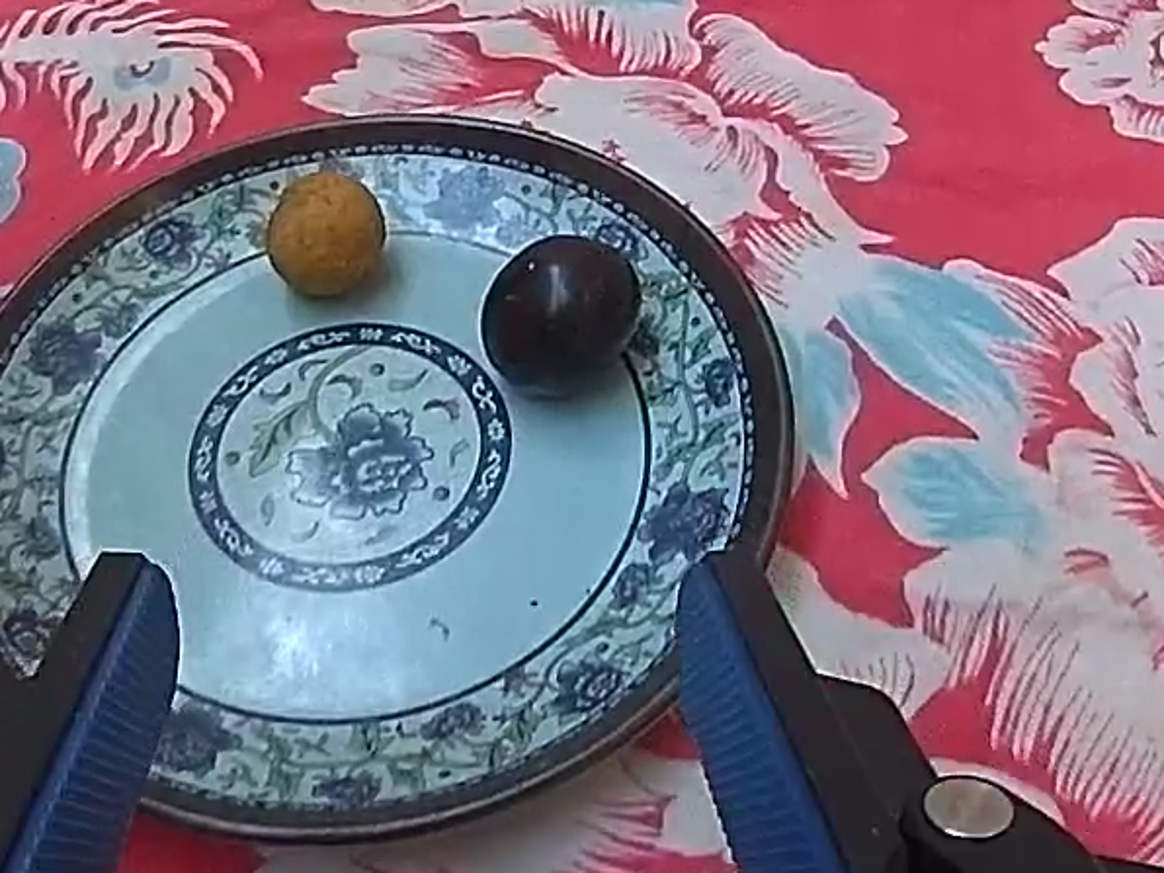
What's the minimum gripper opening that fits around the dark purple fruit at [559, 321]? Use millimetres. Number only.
26
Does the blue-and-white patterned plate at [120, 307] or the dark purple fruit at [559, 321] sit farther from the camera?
blue-and-white patterned plate
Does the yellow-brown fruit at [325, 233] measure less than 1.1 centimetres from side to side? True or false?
False.
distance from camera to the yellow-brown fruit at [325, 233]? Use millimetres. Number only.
222
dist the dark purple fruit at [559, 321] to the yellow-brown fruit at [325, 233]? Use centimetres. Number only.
5.0
